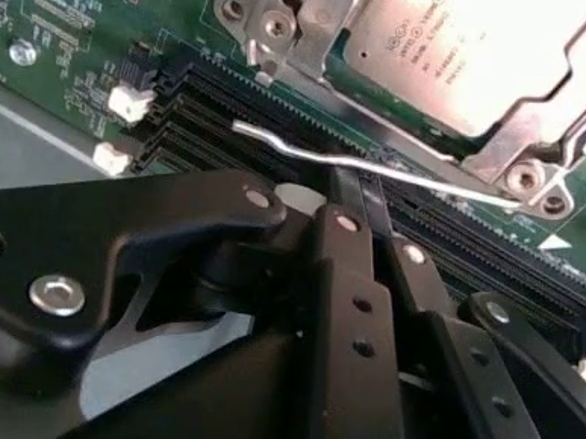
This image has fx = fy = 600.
The point at (442, 124) is how far from the camera? Answer in a sentence.
The point at (442, 124) lies at roughly 14.5 cm from the camera.
Camera-wise, the point at (564, 426) or the point at (447, 97), which is closer? Answer in a sentence.
Of the point at (564, 426) and the point at (447, 97), the lower depth value goes to the point at (564, 426).
How far off is the point at (447, 97) from the point at (564, 426)? Answer in a sentence.
The point at (564, 426) and the point at (447, 97) are 7.3 cm apart.
Ranking the point at (470, 303) and the point at (252, 415) by distance from the camera, which comes out farther? Answer in a sentence.
Of the point at (470, 303) and the point at (252, 415), the more distant from the viewpoint is the point at (470, 303).
Compared with the point at (362, 59), is the point at (329, 359) farther from the camera?
no
